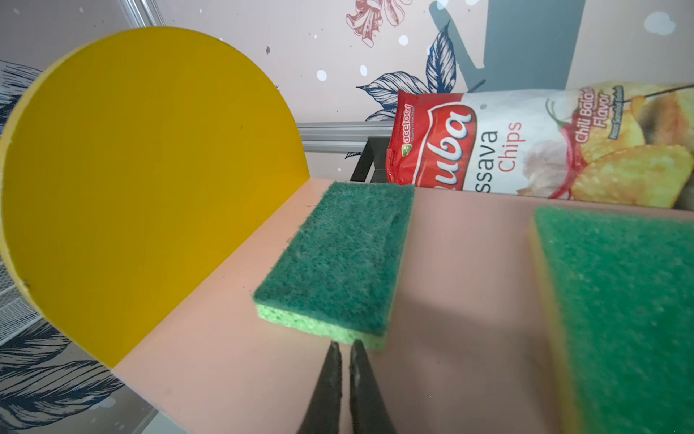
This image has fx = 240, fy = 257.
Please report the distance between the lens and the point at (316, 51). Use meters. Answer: 0.364 m
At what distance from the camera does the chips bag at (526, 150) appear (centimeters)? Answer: 22.0 cm
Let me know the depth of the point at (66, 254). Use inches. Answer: 4.2 in
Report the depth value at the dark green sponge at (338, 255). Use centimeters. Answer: 13.9 cm
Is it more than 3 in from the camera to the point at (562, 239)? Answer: yes
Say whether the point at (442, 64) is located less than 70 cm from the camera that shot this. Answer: yes
